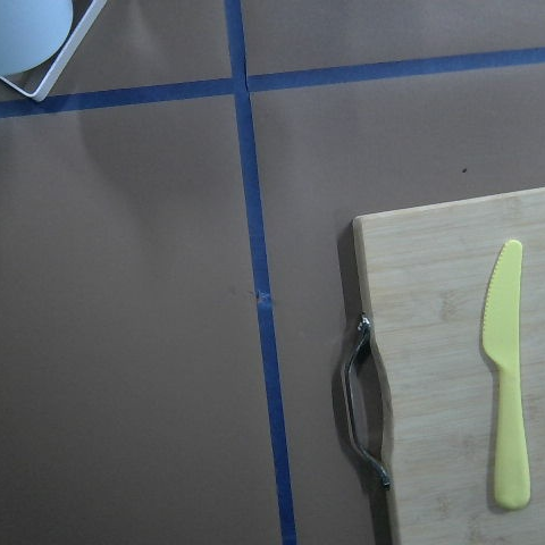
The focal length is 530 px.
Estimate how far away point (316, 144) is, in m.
0.331
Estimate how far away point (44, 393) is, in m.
0.338
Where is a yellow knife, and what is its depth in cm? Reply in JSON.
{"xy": [506, 375], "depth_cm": 33.4}
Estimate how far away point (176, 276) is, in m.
0.335
